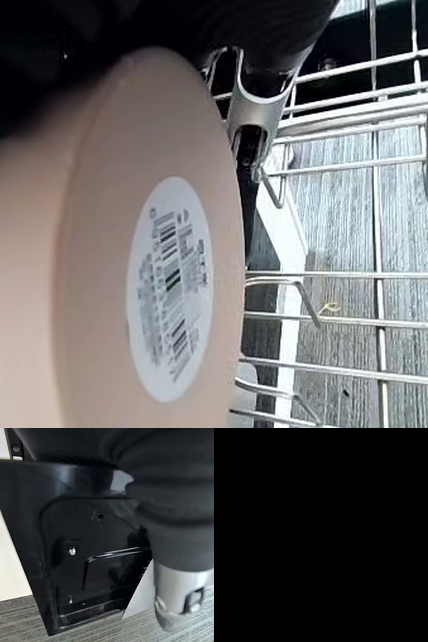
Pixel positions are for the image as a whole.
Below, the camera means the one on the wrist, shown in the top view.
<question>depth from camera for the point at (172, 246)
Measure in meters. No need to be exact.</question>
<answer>0.09 m</answer>
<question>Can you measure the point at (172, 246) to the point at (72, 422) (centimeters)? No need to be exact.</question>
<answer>4 cm</answer>
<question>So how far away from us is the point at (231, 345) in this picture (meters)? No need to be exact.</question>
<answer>0.12 m</answer>
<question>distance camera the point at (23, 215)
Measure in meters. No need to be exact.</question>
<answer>0.06 m</answer>
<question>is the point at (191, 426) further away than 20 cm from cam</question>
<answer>no</answer>
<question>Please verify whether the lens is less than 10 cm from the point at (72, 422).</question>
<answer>yes</answer>
